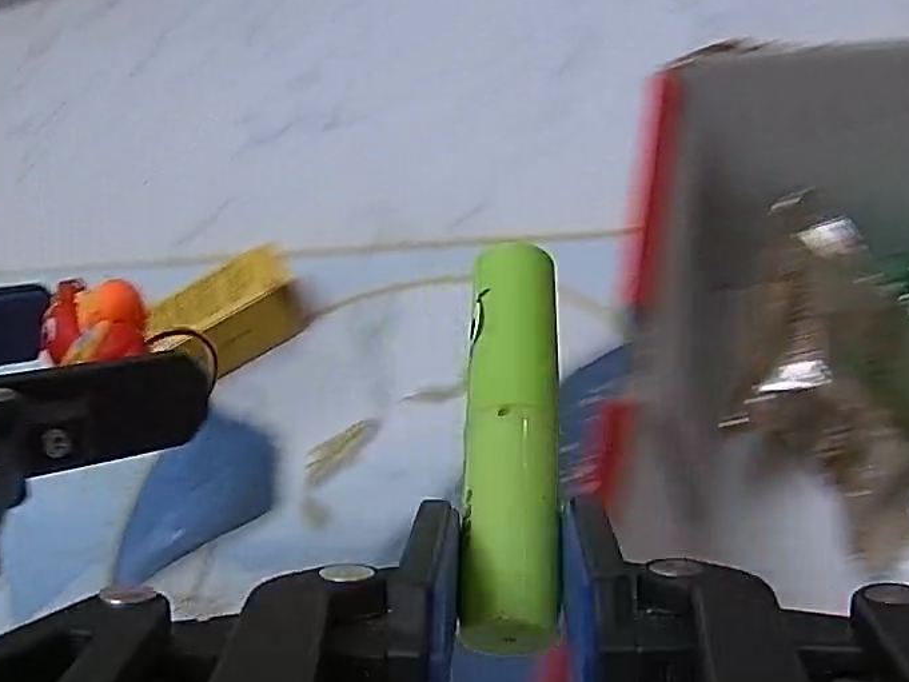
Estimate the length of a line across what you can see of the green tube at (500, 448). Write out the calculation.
True size ≈ 1.4 cm
Edges: (463, 448), (558, 448)
Size in the image = 558 − 463 = 95 px
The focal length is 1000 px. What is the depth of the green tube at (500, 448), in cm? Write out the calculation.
Distance = focal length × true size ÷ size in the image = 1000 × 1.4 ÷ 95 = 14.7 cm
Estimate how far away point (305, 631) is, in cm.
8.3
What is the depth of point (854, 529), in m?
0.29
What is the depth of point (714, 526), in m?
0.32
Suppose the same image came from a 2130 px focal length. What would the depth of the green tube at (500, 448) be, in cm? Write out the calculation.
Distance = focal length × true size ÷ size in the image = 2130 × 1.4 ÷ 95 = 31.4 cm
